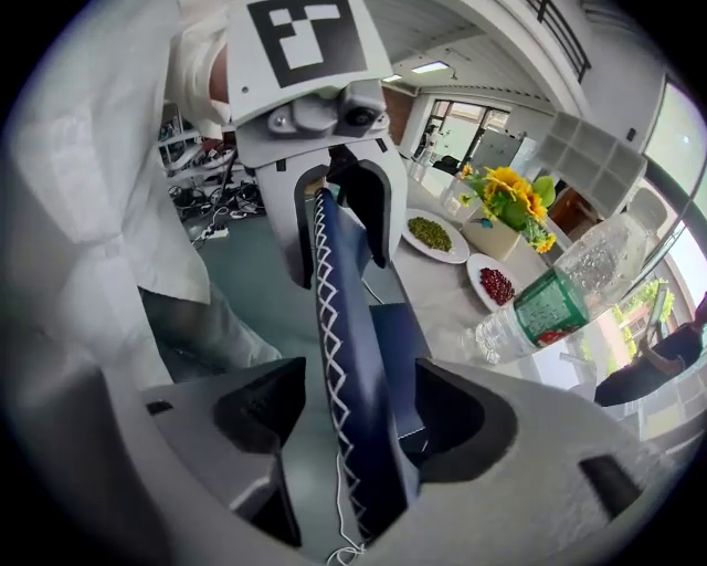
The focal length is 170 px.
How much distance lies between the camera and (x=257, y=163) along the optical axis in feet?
0.33

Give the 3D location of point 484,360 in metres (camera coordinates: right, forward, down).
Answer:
(0.153, 0.155, 0.098)

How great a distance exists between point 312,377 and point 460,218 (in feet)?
3.08

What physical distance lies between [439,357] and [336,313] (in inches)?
5.14

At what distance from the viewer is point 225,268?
103.0cm

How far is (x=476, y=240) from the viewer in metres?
0.31

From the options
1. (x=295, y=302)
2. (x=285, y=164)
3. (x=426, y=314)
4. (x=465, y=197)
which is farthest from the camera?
(x=295, y=302)

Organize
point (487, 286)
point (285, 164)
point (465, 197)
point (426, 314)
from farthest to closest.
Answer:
point (465, 197) → point (487, 286) → point (426, 314) → point (285, 164)

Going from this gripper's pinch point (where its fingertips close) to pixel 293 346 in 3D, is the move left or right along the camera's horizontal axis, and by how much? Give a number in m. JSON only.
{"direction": "left", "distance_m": 0.334}

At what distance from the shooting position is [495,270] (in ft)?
0.83

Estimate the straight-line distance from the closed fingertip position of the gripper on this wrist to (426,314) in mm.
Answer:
118

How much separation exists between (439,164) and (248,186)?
105.11 inches

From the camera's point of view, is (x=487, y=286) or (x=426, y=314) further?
(x=487, y=286)

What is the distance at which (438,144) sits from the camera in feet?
12.50

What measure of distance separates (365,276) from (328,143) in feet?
3.64

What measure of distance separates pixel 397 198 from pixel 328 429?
3.212 feet

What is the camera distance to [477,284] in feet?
0.73

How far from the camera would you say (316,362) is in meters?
0.83

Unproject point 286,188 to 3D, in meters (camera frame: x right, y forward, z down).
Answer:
(-0.050, 0.108, -0.065)

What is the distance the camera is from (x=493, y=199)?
0.763ft

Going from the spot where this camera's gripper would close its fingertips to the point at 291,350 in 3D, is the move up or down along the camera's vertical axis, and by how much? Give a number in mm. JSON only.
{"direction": "down", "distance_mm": 348}

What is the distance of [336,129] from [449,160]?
301.4 cm

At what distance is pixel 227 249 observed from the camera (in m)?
1.12

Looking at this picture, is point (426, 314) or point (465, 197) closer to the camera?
point (426, 314)

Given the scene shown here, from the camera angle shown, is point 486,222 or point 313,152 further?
point 486,222

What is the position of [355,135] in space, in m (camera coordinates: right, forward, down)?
(0.000, 0.107, -0.112)

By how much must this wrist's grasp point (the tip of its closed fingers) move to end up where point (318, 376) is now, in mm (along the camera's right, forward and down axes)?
(-185, 687, 468)
